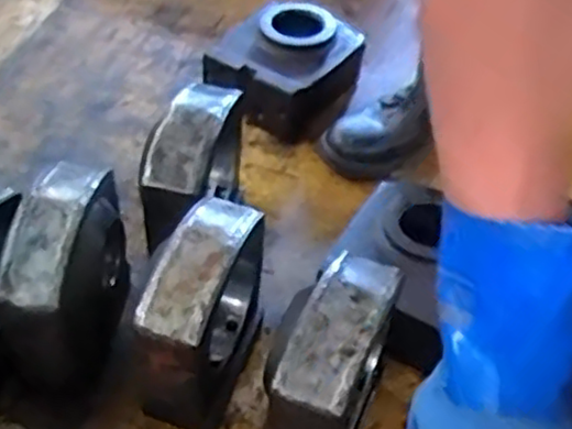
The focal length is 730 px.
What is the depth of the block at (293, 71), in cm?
98.8
